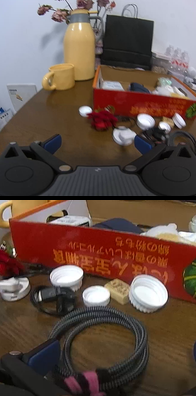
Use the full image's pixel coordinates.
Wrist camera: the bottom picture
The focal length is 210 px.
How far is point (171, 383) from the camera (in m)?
0.154
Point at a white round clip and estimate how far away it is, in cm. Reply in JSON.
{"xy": [13, 287], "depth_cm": 21.9}
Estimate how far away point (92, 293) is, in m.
0.228
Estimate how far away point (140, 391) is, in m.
0.147
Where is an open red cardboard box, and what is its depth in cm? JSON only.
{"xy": [128, 267], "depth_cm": 23.8}
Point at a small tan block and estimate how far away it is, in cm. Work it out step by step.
Position in the image: (118, 290)
Opposite edges: (112, 299), (123, 281)
Size in pixels = √((123 − 112)² + (299 − 281)²) = 21 px
Physical size ≈ 2.5 cm
Depth = focal length × physical size / size in pixels = 210 × 2.5 / 21 = 25.0 cm
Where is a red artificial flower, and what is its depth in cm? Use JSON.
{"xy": [3, 263], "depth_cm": 24.3}
